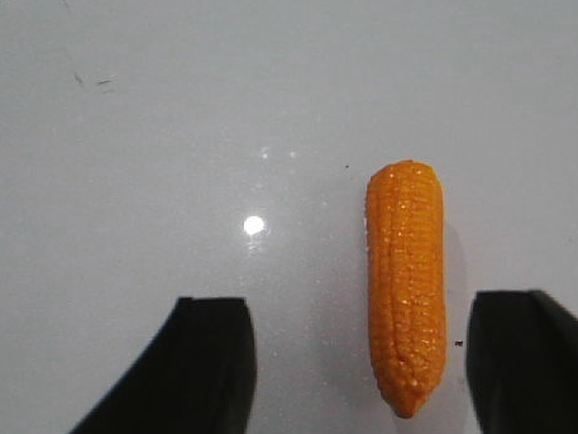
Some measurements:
Q: What's the camera depth reading for the corn located at column 405, row 195?
A: Around 33.3cm.
Q: Before the grasp: does the corn located at column 405, row 195 fit within a 6.3cm grip aperture? True or false?
A: true
Q: longest dimension the corn located at column 405, row 195
A: 13.2cm end to end.
